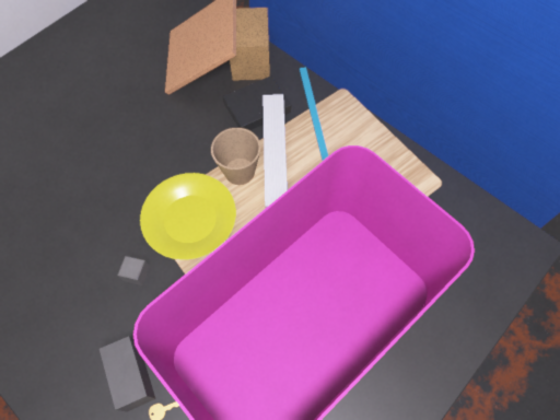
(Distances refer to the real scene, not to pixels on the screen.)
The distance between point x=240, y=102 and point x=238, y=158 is 4.1 inches.
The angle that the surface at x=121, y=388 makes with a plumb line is 90 deg.
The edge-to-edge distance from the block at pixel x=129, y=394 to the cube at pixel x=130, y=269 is 3.2 inches.
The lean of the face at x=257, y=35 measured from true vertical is 90 deg.
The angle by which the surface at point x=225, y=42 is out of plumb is 55 deg.
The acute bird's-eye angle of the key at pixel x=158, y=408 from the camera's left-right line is 22 deg.
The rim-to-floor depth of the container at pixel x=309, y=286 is 7.1 inches.
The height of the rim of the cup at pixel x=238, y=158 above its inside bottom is 2.6 inches.
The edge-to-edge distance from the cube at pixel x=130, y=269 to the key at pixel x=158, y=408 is 6.5 inches.
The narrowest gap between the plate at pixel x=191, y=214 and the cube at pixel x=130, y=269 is 0.8 inches.
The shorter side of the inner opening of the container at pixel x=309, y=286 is 7.7 inches.
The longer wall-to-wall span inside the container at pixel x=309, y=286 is 13.5 inches.
